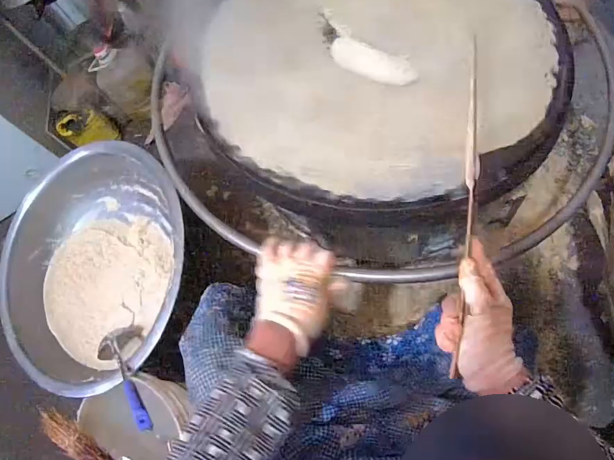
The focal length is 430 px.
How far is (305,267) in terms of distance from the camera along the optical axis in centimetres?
52.7

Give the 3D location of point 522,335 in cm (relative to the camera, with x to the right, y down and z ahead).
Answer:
(48.5, 23.9, 85.6)

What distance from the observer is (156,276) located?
34.17 inches

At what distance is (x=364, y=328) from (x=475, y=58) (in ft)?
2.30

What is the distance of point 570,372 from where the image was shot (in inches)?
32.82

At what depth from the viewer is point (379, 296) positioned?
1030mm

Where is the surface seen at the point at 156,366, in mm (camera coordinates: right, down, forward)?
(-342, 305, 887)

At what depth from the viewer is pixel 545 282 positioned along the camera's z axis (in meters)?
0.92

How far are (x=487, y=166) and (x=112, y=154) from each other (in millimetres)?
739

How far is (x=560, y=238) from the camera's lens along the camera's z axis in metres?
0.96

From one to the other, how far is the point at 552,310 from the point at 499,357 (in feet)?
2.11

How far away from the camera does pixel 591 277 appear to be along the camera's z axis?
912mm

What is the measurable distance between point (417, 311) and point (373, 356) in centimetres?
25.9

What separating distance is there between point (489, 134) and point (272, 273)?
13.19 inches

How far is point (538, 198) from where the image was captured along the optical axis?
951mm

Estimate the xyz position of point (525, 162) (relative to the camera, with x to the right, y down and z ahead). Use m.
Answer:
(0.295, -0.093, 0.519)

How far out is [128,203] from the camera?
38.21 inches

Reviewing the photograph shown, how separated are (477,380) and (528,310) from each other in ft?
1.99
